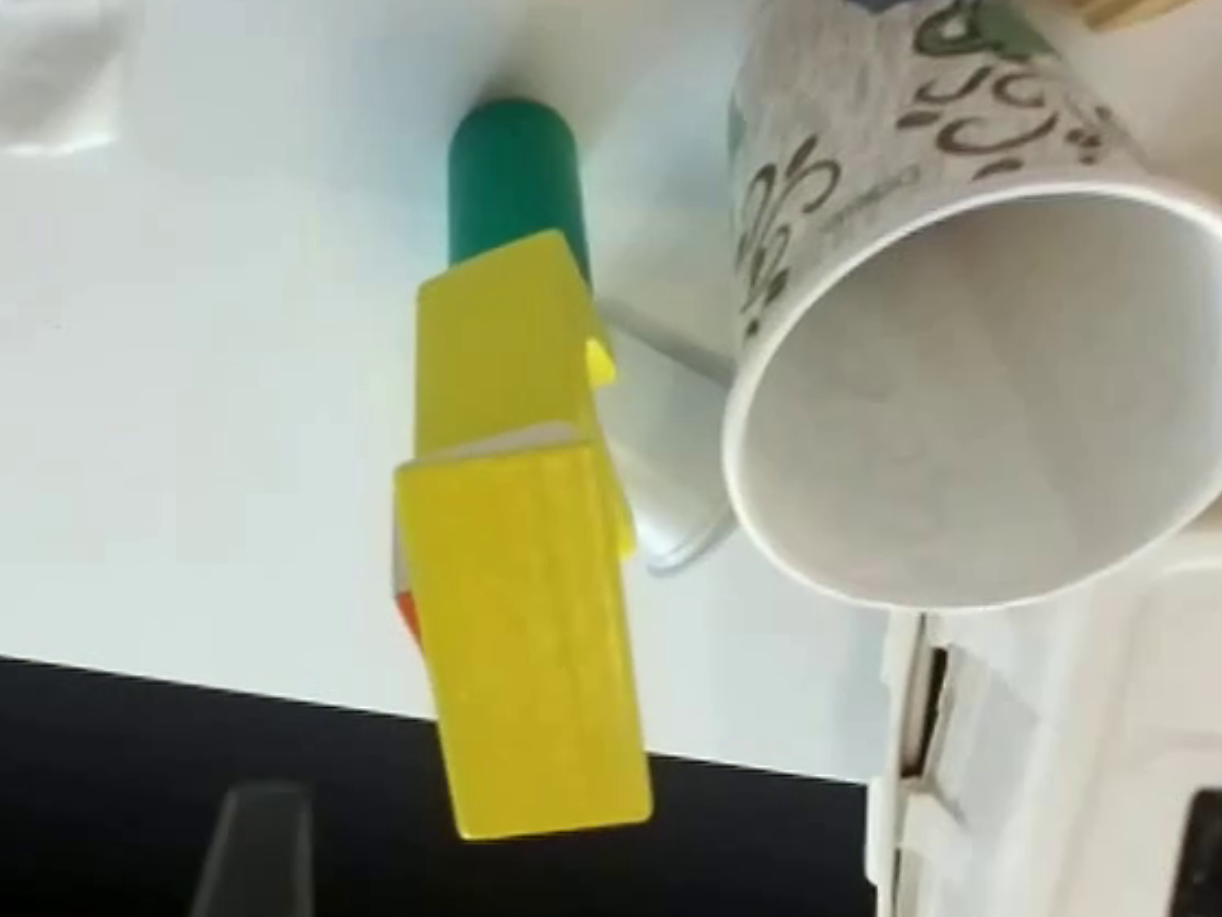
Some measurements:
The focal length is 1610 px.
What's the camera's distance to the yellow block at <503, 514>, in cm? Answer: 22.3 cm
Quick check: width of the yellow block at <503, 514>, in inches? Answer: 1.2 in
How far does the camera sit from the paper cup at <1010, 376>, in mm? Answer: 318 mm
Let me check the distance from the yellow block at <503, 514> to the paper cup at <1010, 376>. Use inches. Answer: 5.8 in
